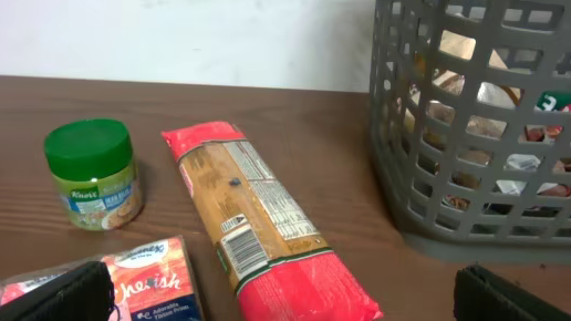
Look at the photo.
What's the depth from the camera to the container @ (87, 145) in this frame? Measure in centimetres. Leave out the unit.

29.0

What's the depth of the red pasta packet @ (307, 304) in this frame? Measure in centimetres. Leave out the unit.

23.9

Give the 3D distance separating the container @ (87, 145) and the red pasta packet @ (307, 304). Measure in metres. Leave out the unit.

0.212

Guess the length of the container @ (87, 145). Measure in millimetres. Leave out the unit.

97

